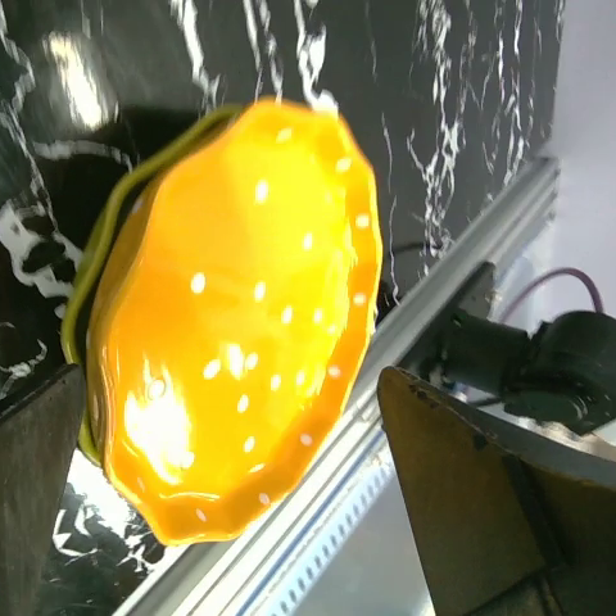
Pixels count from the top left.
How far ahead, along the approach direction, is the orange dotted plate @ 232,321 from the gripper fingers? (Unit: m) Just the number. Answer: 0.057
